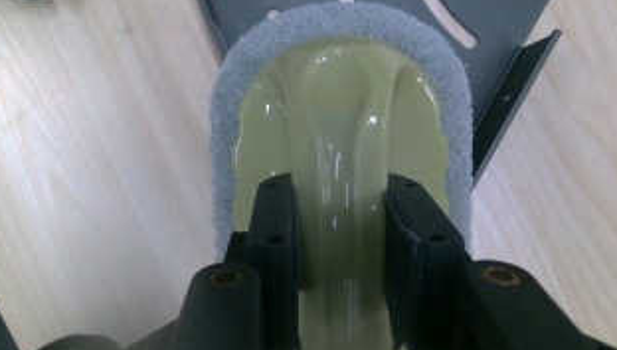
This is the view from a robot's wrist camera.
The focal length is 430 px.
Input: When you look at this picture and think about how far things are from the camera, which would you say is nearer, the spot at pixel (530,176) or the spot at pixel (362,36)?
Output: The spot at pixel (362,36).
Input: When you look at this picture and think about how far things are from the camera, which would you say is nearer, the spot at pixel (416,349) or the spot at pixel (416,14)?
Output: The spot at pixel (416,349).
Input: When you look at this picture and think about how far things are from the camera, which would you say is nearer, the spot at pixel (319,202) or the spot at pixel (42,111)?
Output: The spot at pixel (319,202).
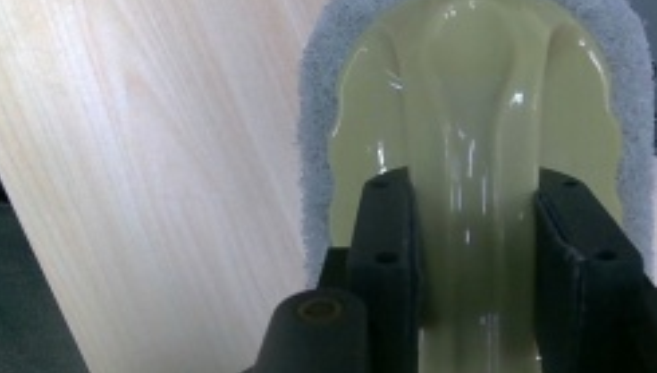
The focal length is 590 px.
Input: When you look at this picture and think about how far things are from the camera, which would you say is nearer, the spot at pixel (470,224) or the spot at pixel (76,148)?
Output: The spot at pixel (470,224).
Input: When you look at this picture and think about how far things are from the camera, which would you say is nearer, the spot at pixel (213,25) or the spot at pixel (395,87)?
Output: The spot at pixel (395,87).
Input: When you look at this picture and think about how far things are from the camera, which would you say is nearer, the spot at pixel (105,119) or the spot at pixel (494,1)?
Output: The spot at pixel (494,1).
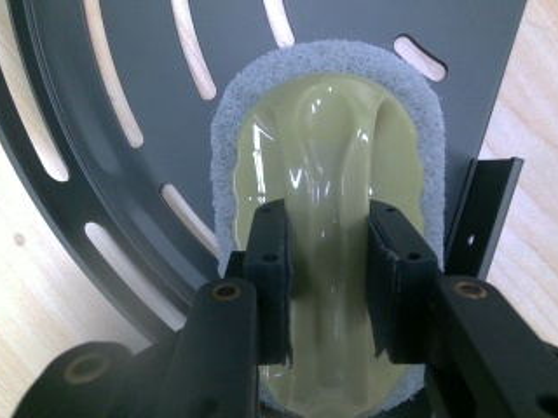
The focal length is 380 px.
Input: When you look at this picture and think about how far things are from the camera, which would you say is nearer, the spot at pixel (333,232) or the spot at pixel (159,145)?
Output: The spot at pixel (333,232).
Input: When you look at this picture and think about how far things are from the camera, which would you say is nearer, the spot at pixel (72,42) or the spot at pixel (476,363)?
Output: The spot at pixel (476,363).
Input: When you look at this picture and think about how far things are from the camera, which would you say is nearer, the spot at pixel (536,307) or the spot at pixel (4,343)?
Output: The spot at pixel (536,307).
